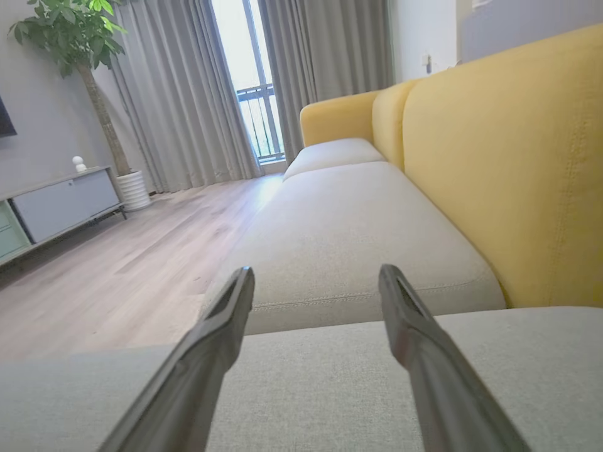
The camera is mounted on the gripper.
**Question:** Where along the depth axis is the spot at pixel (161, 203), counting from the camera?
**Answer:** That's 333 centimeters.

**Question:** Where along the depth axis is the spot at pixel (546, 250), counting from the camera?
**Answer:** That's 43 centimeters.

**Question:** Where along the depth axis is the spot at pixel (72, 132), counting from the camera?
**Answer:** That's 288 centimeters.

